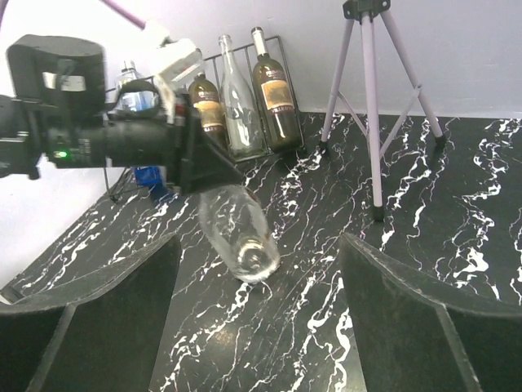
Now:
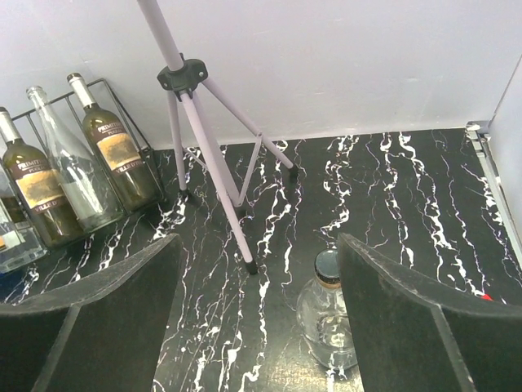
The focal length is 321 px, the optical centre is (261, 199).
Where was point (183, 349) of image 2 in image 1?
[295, 266]
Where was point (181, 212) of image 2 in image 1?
[316, 161]
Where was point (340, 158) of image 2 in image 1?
[499, 138]
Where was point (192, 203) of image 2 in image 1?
[328, 156]
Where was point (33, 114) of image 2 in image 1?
[218, 58]
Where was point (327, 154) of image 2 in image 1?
[483, 133]
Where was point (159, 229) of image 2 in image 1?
[293, 170]
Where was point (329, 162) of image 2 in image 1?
[484, 140]
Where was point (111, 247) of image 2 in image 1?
[248, 178]
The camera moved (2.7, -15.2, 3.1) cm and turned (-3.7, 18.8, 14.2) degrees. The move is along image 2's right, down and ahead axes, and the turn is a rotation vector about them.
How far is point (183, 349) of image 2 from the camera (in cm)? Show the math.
In image 1: (295, 266)
Lens distortion: small
Corrected for the turn = (295, 266) rotated by (3.7, -18.8, -14.2) degrees = (203, 248)
Parallax in y = 248 − 349 = -101 px
Pixels from centre = 248 − 199 = 49 px
Depth = (focal length × move down − pixels from centre × move ahead) ÷ parallax = (321 × (-15.2) − 49 × 3.1) ÷ (-101) = (-4879.2 − 151.9) ÷ (-101) = -5031.1 ÷ (-101) = 49.8 cm
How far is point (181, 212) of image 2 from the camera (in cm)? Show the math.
In image 1: (316, 161)
Lens distortion: small
Corrected for the turn = (316, 161) rotated by (3.7, -18.8, -14.2) degrees = (197, 140)
Parallax in y = 140 − 212 = -72 px
Pixels from centre = 140 − 199 = -59 px
Depth = (focal length × move down − pixels from centre × move ahead) ÷ parallax = (321 × (-15.2) − (-59) × 3.1) ÷ (-72) = (-4879.2 − (-182.9)) ÷ (-72) = -4696.3 ÷ (-72) = 65.2 cm
